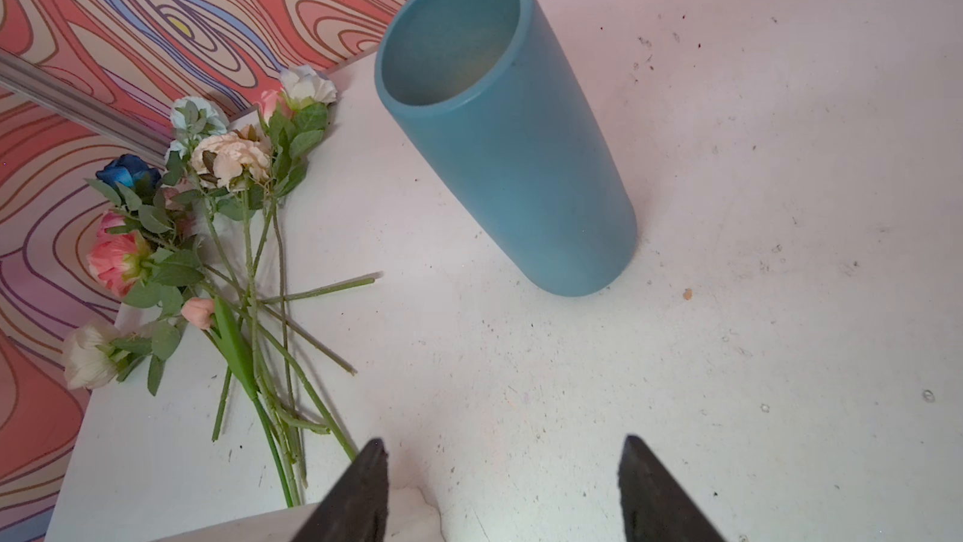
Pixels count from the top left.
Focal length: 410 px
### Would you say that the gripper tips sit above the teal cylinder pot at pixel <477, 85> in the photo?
no

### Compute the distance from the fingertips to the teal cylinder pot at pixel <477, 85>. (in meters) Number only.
0.111

